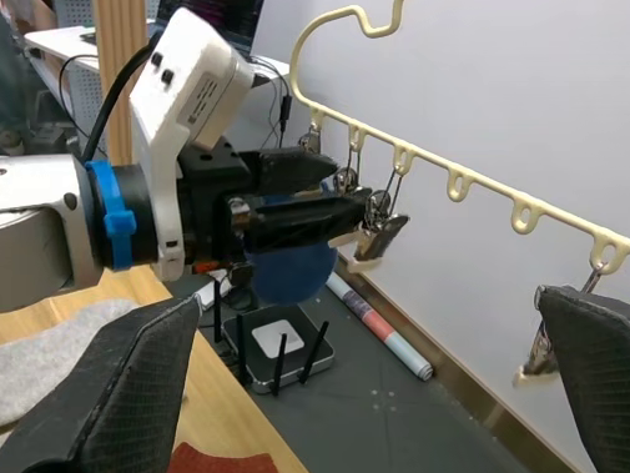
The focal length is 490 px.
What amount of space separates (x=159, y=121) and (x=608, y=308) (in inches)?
6.28

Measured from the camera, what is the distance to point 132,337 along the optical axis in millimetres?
76

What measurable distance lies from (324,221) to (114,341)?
0.171 m

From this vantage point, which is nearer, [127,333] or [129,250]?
[127,333]

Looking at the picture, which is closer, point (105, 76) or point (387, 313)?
point (105, 76)

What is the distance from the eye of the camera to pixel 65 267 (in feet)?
0.662

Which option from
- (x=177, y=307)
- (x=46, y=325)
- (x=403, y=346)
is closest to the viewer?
(x=177, y=307)

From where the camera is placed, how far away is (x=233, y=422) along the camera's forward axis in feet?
1.213

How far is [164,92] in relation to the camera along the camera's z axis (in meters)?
0.186

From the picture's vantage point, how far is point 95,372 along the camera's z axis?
6.9cm

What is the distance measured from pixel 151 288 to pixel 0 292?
293mm

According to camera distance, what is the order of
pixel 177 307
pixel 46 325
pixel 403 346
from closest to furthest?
pixel 177 307
pixel 46 325
pixel 403 346

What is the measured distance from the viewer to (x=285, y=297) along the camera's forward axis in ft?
0.978

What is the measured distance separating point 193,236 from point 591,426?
6.82 inches

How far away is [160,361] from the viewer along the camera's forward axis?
82 mm

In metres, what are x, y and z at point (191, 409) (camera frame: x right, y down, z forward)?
(-0.096, 0.134, 0.373)

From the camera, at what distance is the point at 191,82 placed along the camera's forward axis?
17.7 centimetres

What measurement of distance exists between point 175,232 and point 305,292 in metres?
0.115

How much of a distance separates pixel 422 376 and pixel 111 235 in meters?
1.104

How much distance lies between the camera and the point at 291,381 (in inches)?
44.16

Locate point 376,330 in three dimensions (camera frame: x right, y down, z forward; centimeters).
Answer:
(16.3, 25.1, 128.8)

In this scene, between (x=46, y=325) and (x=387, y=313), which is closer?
(x=46, y=325)

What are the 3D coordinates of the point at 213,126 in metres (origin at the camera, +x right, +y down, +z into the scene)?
(-0.040, -0.043, 0.196)
